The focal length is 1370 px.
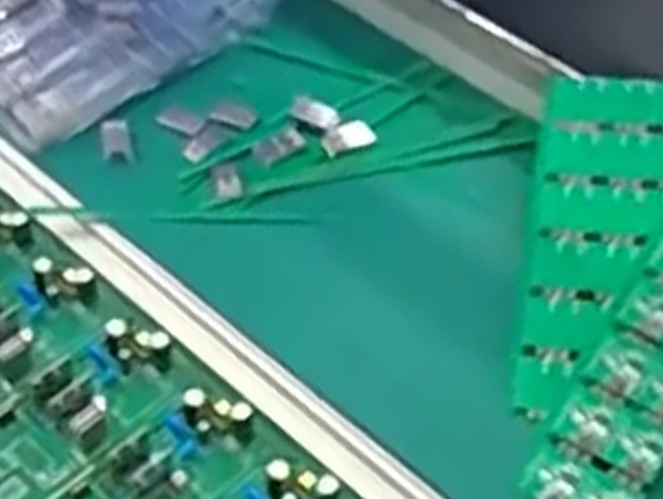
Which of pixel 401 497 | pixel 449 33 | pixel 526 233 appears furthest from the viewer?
pixel 449 33

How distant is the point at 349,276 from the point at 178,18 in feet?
0.658

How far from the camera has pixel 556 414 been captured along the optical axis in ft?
1.861

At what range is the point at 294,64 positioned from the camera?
72.7 cm

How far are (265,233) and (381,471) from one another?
0.143 metres

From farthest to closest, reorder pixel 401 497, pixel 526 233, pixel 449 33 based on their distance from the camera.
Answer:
1. pixel 449 33
2. pixel 526 233
3. pixel 401 497

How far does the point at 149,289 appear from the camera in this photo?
627 millimetres

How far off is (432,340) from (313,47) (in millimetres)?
199

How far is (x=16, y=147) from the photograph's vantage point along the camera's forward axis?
0.674m

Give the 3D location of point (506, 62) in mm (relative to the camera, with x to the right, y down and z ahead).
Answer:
(85, -92, 681)

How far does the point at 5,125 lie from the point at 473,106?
239 millimetres

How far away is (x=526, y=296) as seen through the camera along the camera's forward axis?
0.609 m

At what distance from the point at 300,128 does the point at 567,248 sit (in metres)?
0.154

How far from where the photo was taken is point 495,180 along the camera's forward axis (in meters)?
0.661

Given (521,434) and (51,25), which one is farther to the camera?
(51,25)

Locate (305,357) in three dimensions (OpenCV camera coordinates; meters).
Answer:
(-0.012, 0.048, 0.608)

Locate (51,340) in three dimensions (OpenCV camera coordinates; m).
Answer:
(-0.126, 0.041, 0.612)

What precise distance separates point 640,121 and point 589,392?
0.138 m

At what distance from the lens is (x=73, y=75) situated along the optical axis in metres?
0.709

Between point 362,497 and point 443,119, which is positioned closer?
point 362,497

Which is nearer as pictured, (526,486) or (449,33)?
(526,486)

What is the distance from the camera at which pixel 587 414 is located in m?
0.565

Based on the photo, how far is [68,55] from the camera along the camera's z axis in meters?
0.720
